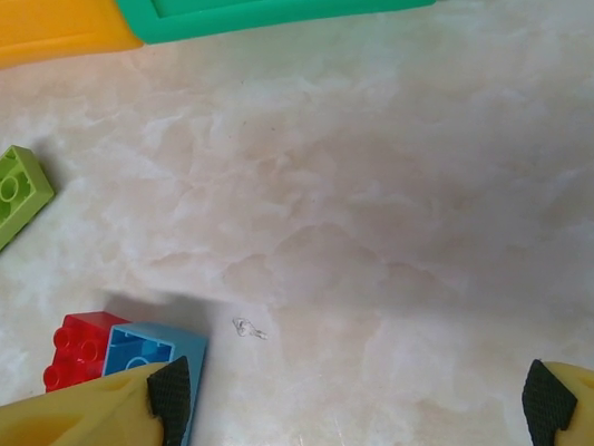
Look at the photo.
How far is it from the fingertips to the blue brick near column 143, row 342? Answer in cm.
12.6 cm.
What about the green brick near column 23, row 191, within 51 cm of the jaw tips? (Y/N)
Y.
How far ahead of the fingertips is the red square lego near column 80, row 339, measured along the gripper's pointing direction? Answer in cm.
7.4 cm.
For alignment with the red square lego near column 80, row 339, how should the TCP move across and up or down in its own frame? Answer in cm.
Left 11.4 cm and down 5.2 cm.
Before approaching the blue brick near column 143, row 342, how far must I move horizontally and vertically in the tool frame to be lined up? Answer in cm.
Left 8.8 cm and down 5.3 cm.
